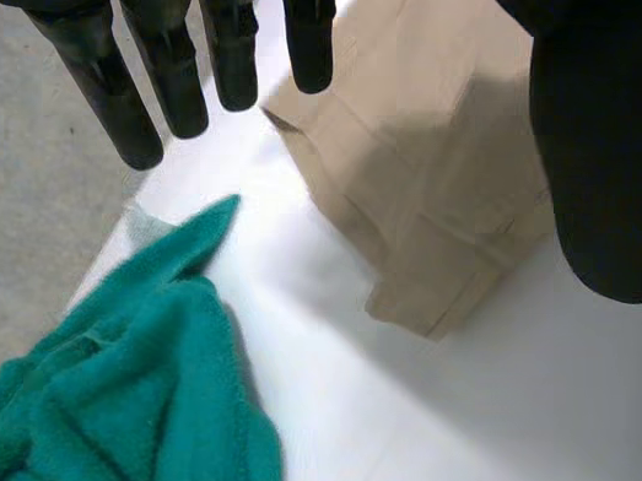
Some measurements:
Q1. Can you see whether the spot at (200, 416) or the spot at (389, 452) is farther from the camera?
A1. The spot at (200, 416).

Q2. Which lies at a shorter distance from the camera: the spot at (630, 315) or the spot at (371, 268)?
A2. Pretty sure it's the spot at (630, 315).

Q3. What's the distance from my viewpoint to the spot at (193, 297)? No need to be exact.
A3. I'd estimate 0.26 m.

